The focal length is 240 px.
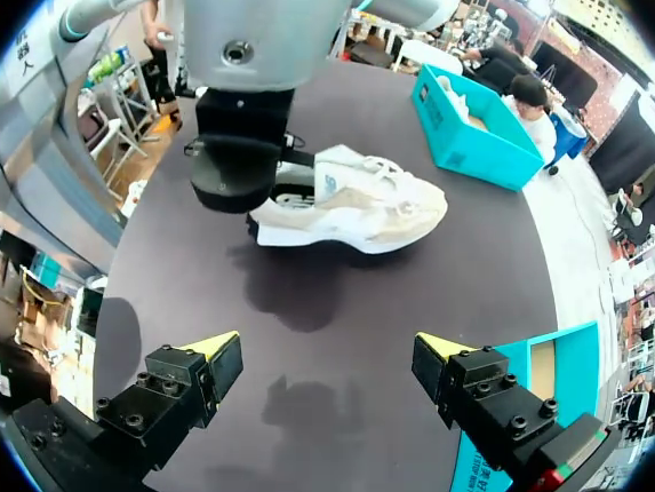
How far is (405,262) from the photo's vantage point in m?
0.386

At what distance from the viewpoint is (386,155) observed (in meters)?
0.500

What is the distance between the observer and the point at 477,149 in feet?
1.417

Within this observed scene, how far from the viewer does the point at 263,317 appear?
32.3 centimetres

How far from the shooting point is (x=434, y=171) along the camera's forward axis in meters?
0.500

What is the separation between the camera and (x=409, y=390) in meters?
0.294

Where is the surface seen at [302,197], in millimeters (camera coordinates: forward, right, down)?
(310, -33, -64)

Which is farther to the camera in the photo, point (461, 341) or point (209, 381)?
point (461, 341)

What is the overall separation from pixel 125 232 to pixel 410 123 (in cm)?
74.2

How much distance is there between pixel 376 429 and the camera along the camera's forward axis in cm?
26.4

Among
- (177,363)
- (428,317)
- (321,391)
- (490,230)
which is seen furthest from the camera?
(490,230)

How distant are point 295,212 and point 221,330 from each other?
7.81 inches

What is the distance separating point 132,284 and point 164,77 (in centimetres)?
196.9

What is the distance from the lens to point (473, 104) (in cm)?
63.0

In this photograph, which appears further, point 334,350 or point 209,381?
point 334,350

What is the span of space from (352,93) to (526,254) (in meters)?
0.652

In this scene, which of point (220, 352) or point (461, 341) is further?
point (461, 341)

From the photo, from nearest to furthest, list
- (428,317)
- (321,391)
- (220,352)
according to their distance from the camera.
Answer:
(220,352) → (321,391) → (428,317)

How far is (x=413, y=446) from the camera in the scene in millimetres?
251

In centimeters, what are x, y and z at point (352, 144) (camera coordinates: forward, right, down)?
(50.2, 5.6, -22.5)

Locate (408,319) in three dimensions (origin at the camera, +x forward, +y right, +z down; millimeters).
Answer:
(344, 125, 113)

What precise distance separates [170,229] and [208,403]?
0.387m

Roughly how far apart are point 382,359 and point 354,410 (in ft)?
0.276
